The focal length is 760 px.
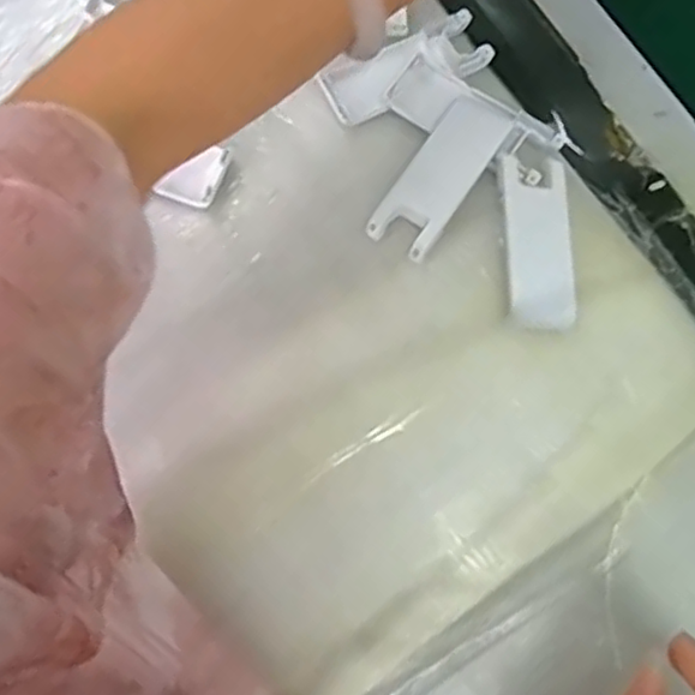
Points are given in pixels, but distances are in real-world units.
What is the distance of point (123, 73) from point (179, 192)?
0.136m

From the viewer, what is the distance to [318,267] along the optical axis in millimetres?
435

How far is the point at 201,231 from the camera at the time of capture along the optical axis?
43.6 cm

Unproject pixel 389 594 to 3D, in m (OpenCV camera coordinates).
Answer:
(0.022, 0.122, 0.388)

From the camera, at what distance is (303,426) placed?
0.407 meters

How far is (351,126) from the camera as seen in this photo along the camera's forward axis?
45.1 centimetres

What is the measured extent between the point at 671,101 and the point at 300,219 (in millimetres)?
249

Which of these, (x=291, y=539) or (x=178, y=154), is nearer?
(x=178, y=154)

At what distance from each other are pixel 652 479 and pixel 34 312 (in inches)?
12.39

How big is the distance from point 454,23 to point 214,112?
20.9cm

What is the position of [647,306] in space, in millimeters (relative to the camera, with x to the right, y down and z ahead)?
(167, -23, 411)

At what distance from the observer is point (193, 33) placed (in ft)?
1.009

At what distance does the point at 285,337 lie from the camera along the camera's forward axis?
42.1 centimetres

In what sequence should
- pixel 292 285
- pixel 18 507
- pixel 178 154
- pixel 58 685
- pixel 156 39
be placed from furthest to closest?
pixel 292 285
pixel 178 154
pixel 156 39
pixel 18 507
pixel 58 685

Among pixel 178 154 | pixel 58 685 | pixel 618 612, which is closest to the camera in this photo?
pixel 58 685

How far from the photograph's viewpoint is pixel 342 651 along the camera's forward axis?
1.249ft

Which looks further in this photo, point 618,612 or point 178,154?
point 618,612

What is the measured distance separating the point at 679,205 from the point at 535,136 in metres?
0.098

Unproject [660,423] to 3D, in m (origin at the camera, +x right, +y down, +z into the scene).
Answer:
(0.168, 0.040, 0.401)

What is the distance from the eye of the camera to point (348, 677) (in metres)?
0.377

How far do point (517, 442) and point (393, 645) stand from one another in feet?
0.386

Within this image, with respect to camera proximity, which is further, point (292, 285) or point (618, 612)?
point (292, 285)

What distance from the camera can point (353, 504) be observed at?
398 mm
